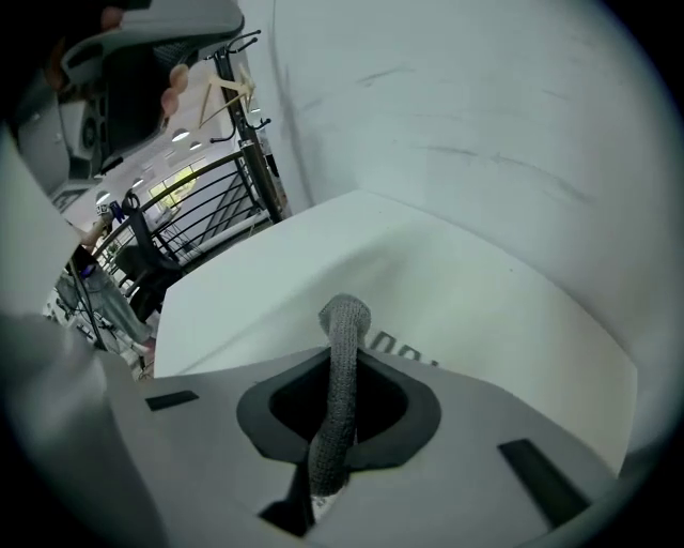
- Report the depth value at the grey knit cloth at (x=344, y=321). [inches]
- Somewhere near 4.0 in.
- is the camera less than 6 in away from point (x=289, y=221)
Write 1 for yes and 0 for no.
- 0
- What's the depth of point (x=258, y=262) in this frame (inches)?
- The depth is 11.1 in.
